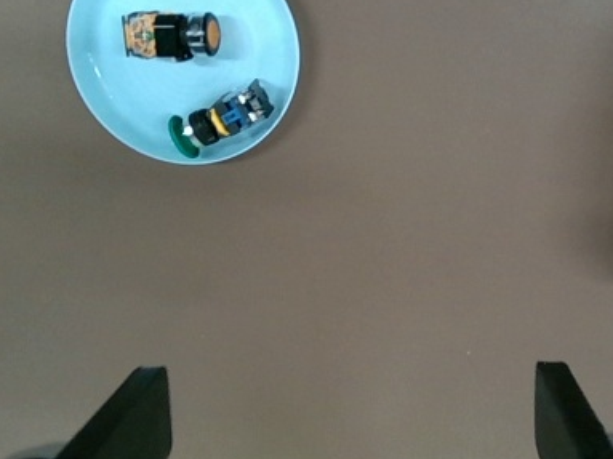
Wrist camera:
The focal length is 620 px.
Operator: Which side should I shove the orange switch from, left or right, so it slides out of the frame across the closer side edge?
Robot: Right
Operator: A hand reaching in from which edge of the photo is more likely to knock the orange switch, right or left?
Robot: Left
